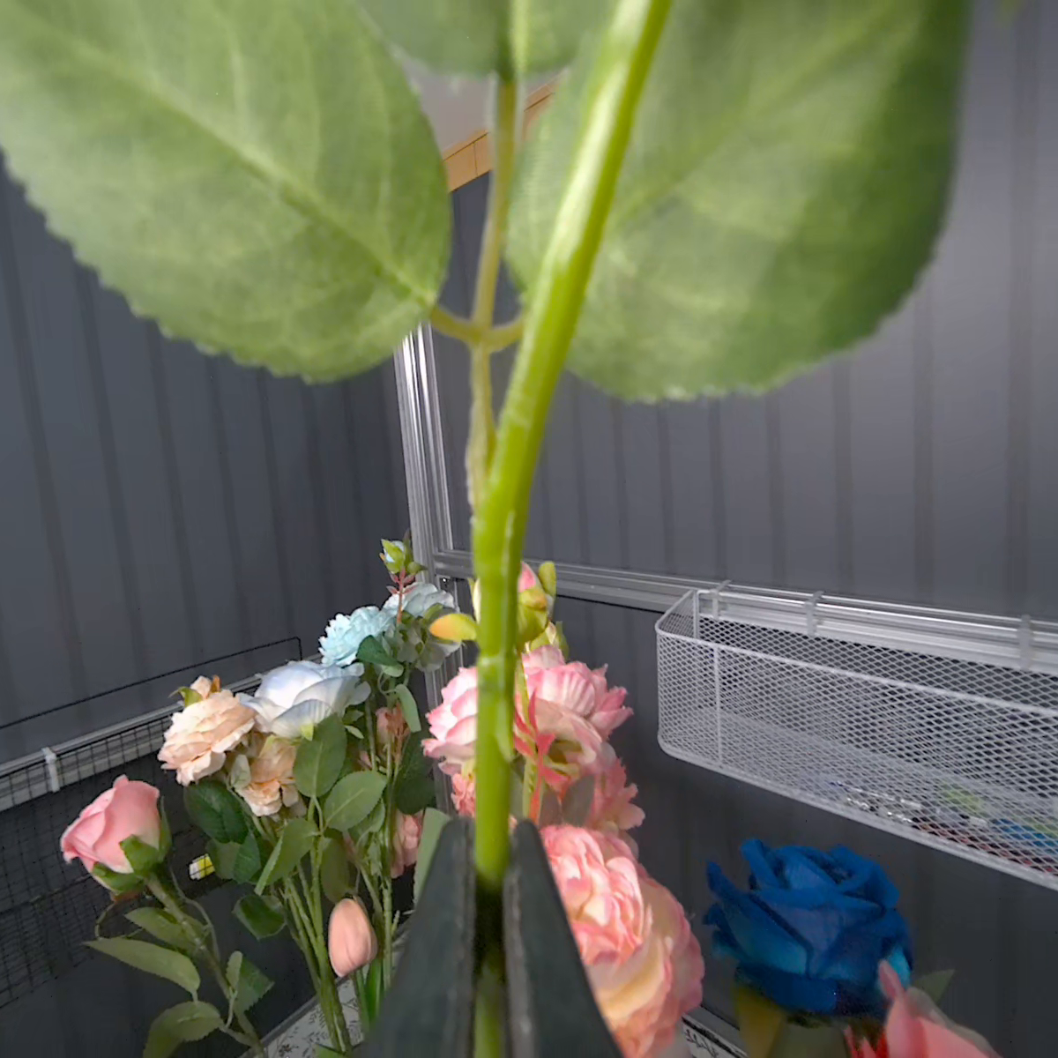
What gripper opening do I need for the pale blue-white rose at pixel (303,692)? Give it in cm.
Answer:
roughly 4.6 centimeters
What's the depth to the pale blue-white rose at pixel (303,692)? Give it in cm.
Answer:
roughly 43.1 centimeters
